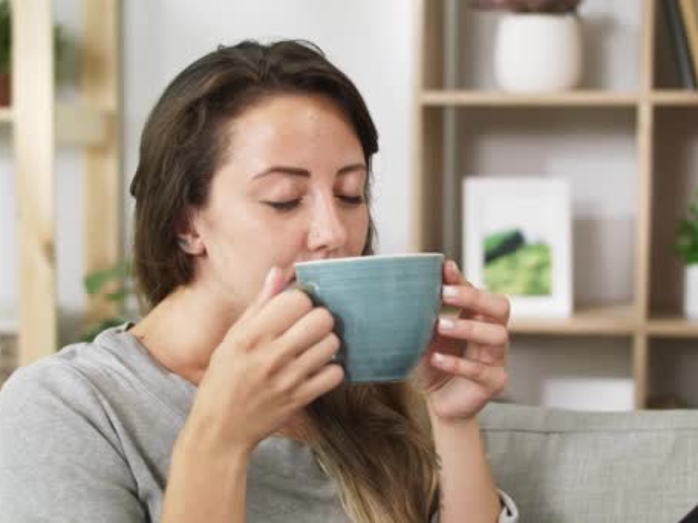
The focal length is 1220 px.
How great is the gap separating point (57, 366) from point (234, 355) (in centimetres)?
30

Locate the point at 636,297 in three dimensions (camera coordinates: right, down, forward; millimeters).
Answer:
(587, 74, 2487)

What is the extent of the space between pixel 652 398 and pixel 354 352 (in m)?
1.87

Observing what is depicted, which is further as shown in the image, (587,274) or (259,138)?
(587,274)

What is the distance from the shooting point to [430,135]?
2.59 meters

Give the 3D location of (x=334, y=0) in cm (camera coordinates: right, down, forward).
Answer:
(-3, -60, 280)

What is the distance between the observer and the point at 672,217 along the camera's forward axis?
8.75 feet

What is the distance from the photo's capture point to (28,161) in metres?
2.58

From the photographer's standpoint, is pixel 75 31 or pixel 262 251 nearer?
pixel 262 251

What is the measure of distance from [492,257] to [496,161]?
0.31m

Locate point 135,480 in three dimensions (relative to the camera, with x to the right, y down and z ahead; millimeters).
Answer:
(-202, 207, 1156)

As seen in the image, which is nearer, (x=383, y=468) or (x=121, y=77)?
(x=383, y=468)

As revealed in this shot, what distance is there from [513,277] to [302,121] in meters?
1.41

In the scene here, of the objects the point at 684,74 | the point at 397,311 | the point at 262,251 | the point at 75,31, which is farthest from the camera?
the point at 75,31

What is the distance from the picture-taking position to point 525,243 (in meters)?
2.52

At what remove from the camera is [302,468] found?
1.29 meters

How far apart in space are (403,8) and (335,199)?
68.1 inches

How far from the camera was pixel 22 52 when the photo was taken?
8.38 ft

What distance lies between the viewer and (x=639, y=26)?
2.66m

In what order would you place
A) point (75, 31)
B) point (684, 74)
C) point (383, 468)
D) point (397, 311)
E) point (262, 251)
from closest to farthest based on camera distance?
point (397, 311)
point (262, 251)
point (383, 468)
point (684, 74)
point (75, 31)

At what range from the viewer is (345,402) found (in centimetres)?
140

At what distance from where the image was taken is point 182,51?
2.89 meters

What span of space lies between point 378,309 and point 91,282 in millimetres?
1892
